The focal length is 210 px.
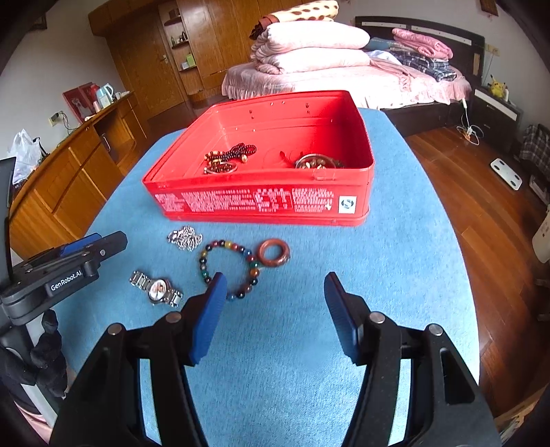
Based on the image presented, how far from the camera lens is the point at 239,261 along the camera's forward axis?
0.643 ft

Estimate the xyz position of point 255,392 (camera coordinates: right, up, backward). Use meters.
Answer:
(-0.015, -0.122, -0.119)

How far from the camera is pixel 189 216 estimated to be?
0.769 ft

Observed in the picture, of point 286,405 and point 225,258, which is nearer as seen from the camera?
point 286,405

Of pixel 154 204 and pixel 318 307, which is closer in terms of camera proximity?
pixel 318 307

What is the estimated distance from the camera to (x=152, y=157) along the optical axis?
414mm

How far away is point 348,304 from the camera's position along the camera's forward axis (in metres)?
0.083

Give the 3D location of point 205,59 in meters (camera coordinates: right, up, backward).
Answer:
(-1.058, 2.476, -2.297)

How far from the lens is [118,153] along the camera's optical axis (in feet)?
4.229

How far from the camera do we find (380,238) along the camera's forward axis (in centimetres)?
18.2

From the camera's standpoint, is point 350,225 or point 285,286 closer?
point 285,286

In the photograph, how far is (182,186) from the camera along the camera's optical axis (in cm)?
19.6

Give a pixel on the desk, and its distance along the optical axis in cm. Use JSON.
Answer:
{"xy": [395, 261], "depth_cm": 16.4}

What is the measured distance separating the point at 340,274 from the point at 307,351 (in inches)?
2.71

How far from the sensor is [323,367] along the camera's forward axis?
0.124 meters

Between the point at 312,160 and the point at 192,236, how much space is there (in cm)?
17.1

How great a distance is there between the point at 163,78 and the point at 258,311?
402.6 centimetres

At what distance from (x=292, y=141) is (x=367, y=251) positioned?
0.219 m
